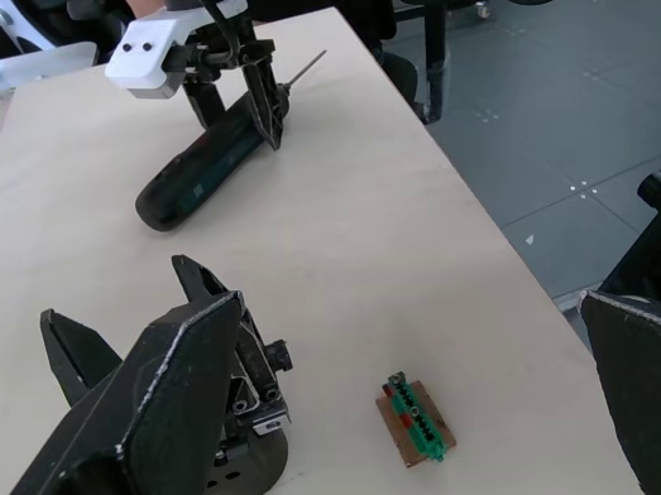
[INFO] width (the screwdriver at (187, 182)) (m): 0.04
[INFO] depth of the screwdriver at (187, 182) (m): 0.37
